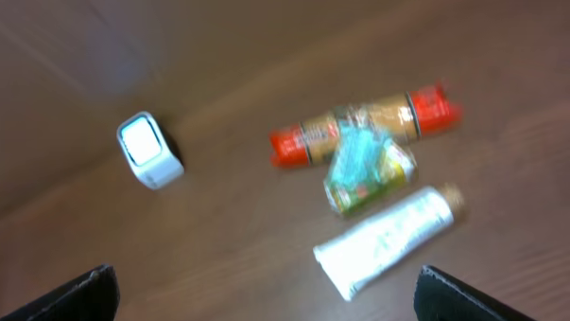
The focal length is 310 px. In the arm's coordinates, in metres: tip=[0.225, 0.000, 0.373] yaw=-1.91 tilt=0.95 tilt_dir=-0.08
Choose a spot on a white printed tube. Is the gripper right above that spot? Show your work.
White printed tube: at (363, 252)
Going straight down, the gripper lands at: (362, 318)
Gap right in the picture ~ 0.014 m
Gap up in the picture ~ 0.086 m
Picture right, in the arm's axes = (cos(yaw), sin(yaw)) = (cos(-1.91), sin(-1.91)) = (-0.333, -0.943)
Picture up, in the arm's axes = (-sin(yaw), cos(yaw)) = (0.943, -0.333)
Move = gap right * picture right + gap up * picture up = 0.014 * (-0.333, -0.943) + 0.086 * (0.943, -0.333) = (0.076, -0.042) m
Target = tip + move = (0.225, 0.000) + (0.076, -0.042) = (0.301, -0.042) m
Length of the move = sqrt(0.076**2 + (-0.042)**2) = 0.087 m
Lined up (within 0.02 m)? 0.087 >= 0.02, so no
